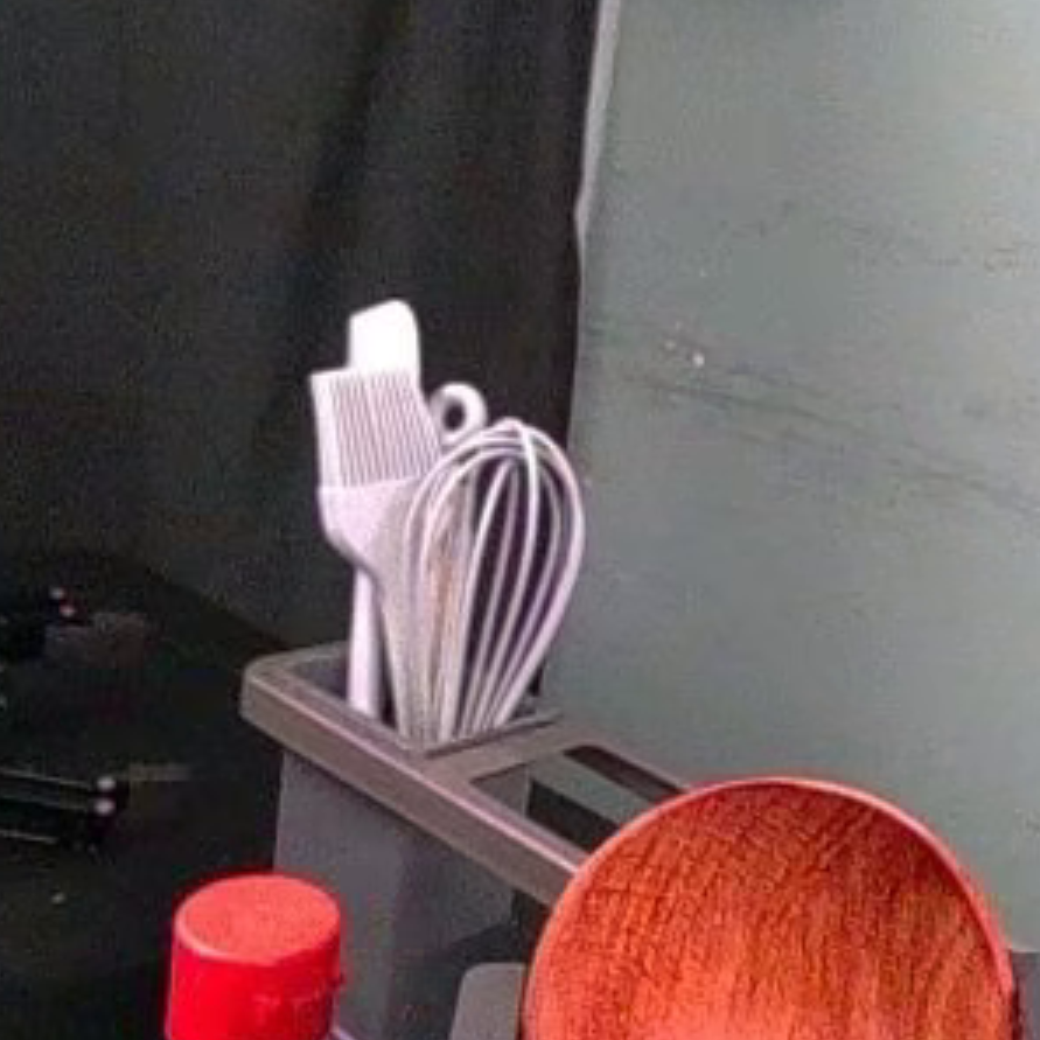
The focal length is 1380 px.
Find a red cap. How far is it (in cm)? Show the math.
Pixel: (250, 936)
Edge pixels: (173, 971), (337, 971)
Apparent size = 337 − 173 = 164 px
True size ≈ 2.8 cm
Depth = focal length × true size ÷ apparent size = 1380 × 2.8 ÷ 164 = 23.6 cm
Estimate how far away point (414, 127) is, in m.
0.946
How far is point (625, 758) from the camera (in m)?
0.364
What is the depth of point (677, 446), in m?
0.999
